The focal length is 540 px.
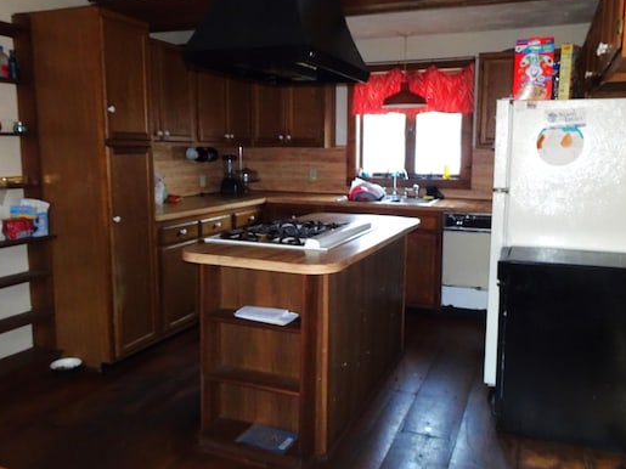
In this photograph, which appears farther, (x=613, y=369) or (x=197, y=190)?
(x=197, y=190)

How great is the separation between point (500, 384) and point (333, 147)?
3.06m

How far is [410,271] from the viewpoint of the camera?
433 cm

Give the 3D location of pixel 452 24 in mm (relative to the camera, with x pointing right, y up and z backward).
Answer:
(1119, 1679, -4234)

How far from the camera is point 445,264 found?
4.36 meters

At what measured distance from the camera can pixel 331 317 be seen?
2286 mm

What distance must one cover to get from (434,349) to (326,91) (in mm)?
2521

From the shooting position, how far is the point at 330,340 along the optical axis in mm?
2289

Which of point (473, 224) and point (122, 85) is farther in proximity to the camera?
point (473, 224)

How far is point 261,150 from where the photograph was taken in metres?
5.42

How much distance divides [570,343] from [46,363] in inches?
115

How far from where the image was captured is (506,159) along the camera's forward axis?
9.07 ft

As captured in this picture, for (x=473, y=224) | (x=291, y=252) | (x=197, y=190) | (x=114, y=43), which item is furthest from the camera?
(x=197, y=190)

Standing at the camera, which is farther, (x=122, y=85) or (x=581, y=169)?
(x=122, y=85)

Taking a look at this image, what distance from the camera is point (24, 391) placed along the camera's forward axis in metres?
3.01

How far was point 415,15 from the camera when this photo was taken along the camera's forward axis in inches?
156

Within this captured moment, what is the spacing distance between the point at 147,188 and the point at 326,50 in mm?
1524

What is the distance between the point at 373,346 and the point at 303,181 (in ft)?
8.81

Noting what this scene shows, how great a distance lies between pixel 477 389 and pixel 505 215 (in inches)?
39.4

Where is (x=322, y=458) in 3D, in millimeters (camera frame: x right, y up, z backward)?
(42, -960, -2339)

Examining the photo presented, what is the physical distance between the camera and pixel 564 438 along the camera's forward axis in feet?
8.18

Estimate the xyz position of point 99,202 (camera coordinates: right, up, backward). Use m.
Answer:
(-1.22, 0.19, -3.09)

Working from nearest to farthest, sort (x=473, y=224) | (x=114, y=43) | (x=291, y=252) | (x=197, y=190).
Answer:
(x=291, y=252)
(x=114, y=43)
(x=473, y=224)
(x=197, y=190)
